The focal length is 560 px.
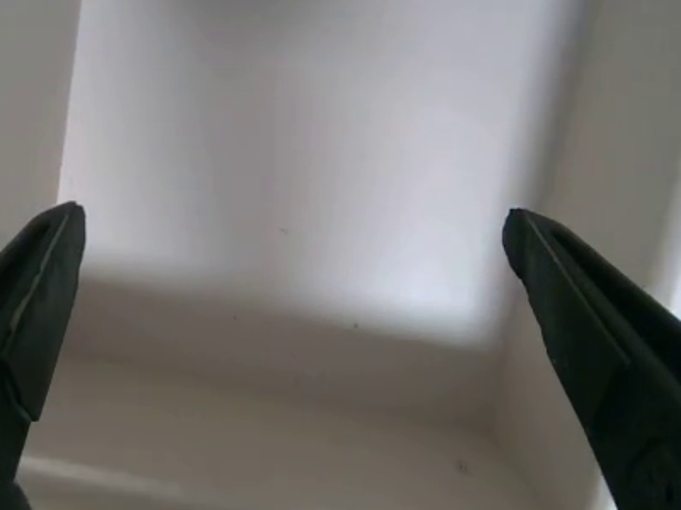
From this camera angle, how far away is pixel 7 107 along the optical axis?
0.940ft

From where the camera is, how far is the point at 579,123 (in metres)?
0.353

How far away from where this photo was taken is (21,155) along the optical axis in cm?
31.2

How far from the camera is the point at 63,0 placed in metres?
0.325

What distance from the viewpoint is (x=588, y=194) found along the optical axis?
1.066 feet
